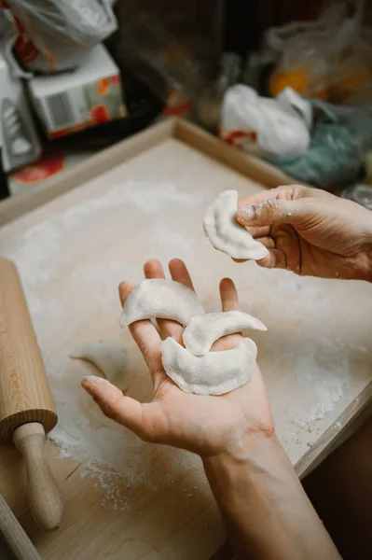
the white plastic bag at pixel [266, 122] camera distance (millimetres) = 1183
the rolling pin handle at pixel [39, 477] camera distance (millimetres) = 795
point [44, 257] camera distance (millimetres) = 1073
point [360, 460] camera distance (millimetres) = 950
